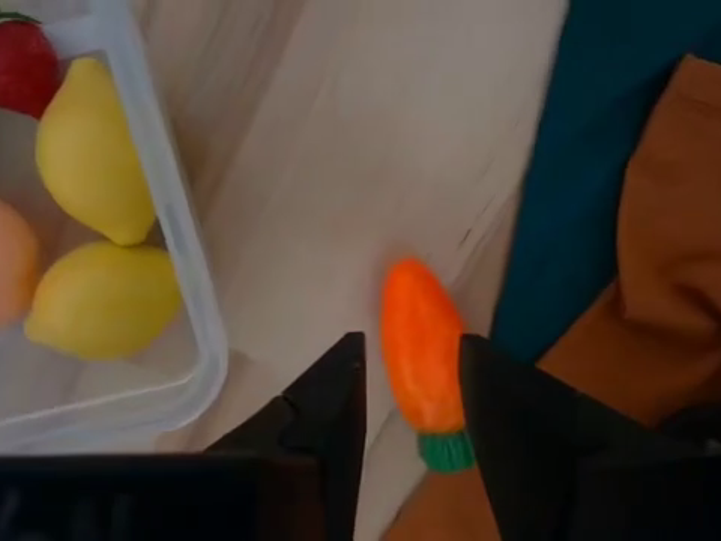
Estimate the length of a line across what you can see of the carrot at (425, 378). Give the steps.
True span ≈ 9.2 cm
Endpoints: (415, 258), (434, 472)
Span in the image = √((434 - 415)² + (472 - 258)²) = 215 px
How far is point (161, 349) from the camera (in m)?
0.216
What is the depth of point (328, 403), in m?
0.072
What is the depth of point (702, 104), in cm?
19.5
